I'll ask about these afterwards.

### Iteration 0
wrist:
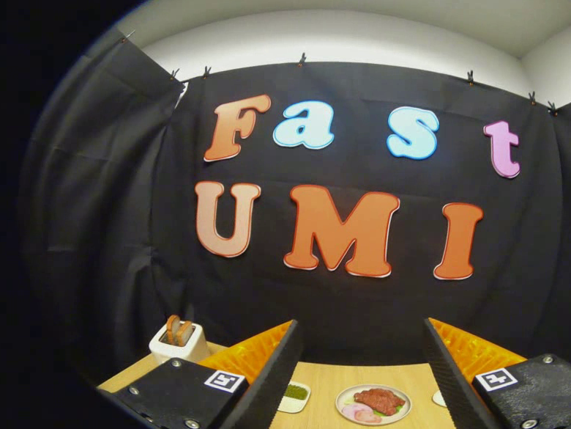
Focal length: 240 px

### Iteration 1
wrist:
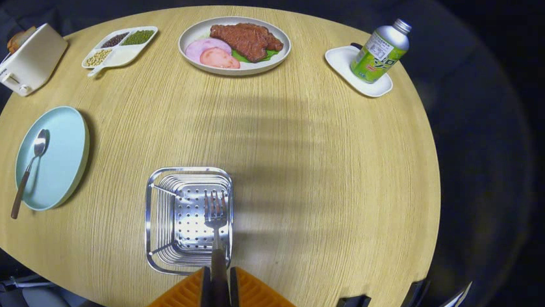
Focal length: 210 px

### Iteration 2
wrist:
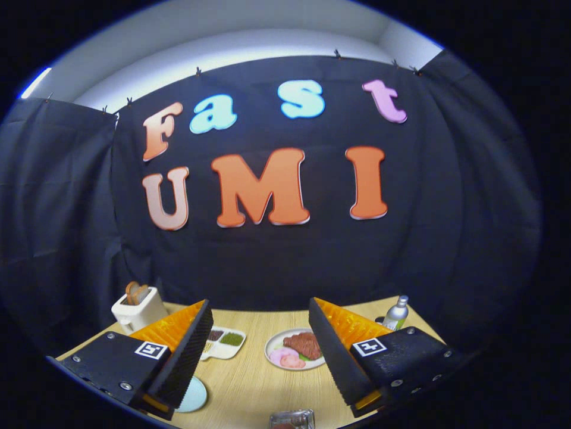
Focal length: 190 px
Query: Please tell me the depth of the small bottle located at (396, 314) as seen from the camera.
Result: ~36.6 cm.
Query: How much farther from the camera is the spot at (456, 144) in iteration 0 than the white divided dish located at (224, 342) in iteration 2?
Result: 20.9 cm.
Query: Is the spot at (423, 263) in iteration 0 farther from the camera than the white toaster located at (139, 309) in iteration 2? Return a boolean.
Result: True
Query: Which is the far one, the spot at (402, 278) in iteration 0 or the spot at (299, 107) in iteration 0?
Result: The spot at (299, 107) in iteration 0.
